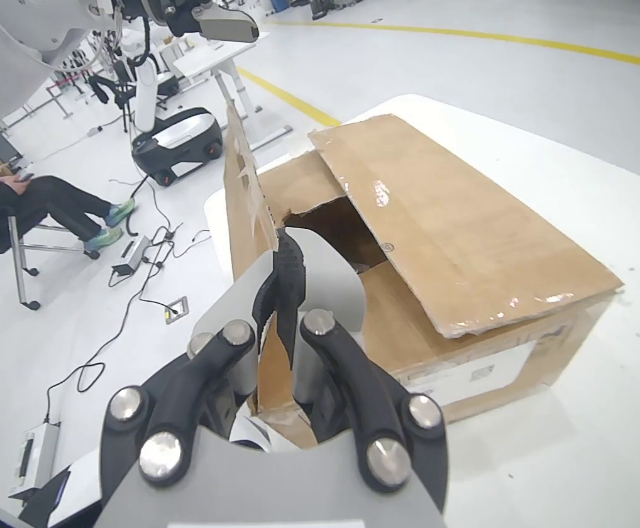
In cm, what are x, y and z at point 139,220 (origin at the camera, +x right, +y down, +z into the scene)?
(-117.9, -28.2, 181.6)

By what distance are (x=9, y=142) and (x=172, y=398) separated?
5.599 meters

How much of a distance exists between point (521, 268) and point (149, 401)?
8.44 inches

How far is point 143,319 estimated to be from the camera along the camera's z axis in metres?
1.306

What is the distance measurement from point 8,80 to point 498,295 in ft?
1.566

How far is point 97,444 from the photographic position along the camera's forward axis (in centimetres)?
99.0

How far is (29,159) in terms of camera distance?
335.3 cm

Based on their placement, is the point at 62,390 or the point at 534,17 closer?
the point at 62,390

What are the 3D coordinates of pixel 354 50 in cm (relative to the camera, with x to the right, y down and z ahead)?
(32.0, -200.3, 274.1)

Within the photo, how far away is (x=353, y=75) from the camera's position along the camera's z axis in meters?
2.421

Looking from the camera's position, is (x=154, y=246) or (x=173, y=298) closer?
(x=173, y=298)

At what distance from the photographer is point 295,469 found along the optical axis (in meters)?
0.058

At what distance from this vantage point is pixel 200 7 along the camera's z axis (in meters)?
0.214

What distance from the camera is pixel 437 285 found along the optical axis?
0.657ft

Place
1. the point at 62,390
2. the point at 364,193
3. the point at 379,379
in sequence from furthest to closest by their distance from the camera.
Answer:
the point at 62,390 > the point at 364,193 > the point at 379,379

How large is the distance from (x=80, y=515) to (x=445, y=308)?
32.64 inches

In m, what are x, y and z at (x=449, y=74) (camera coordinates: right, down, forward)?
(0.846, -1.242, 1.974)

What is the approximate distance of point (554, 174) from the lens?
45.4cm

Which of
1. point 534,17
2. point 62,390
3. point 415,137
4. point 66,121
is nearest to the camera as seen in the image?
point 415,137

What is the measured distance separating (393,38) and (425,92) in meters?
1.186

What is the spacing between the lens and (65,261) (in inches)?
69.31

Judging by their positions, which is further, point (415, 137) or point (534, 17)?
point (534, 17)

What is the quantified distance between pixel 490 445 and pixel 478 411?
3.0 centimetres
